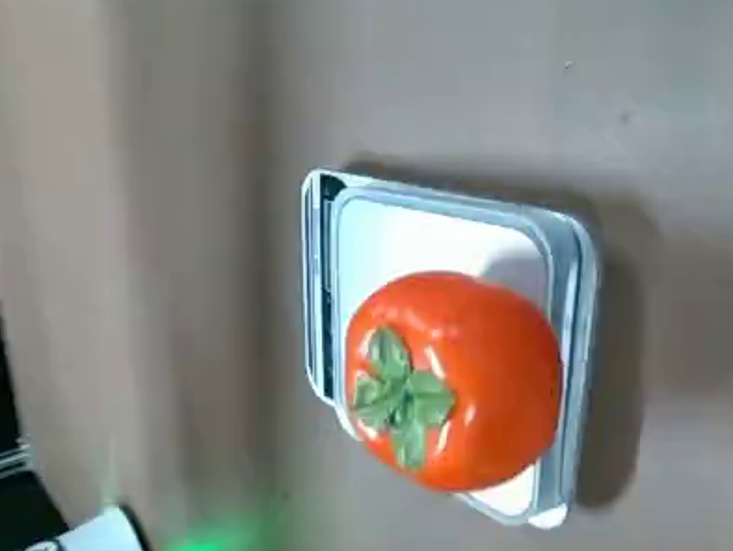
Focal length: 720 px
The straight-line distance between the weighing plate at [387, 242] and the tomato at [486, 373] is 0.123 m.
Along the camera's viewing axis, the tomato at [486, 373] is 0.239 m out.
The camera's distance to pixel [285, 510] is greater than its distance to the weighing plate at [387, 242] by 0.215 m.
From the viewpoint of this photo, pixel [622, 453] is 0.308 m away.
